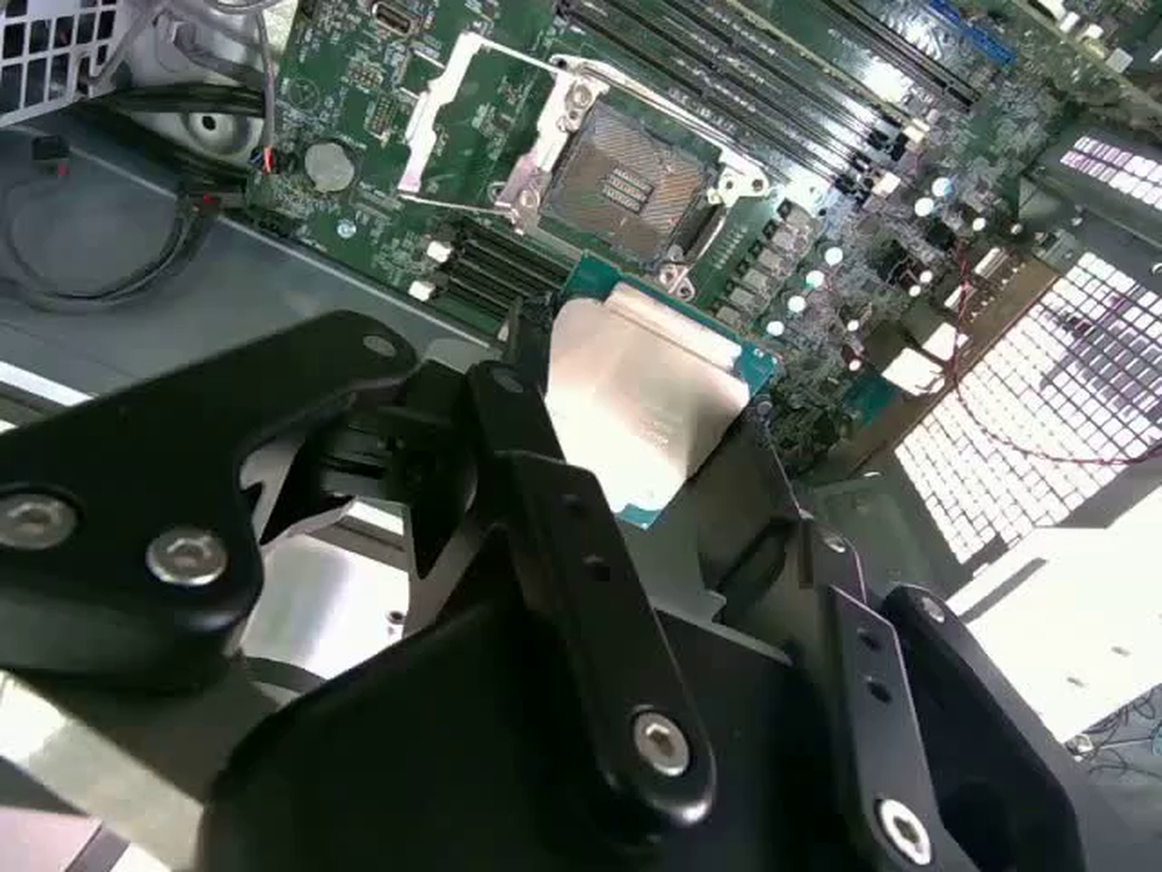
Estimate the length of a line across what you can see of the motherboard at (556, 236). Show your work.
Real size ≈ 32.0 cm
Opposite edges: (293, 236), (1028, 236)
Size in the image = 1028 - 293 = 735 px
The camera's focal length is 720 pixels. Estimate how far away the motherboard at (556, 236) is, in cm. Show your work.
Distance from the camera = focal length * real size / size in the image = 720 * 32.0 / 735 = 31.3 cm
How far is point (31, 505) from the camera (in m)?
0.06
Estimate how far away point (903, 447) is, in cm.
33.0
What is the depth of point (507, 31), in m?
0.27
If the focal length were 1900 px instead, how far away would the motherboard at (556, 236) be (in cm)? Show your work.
Distance from the camera = focal length * real size / size in the image = 1900 * 32.0 / 735 = 82.7 cm
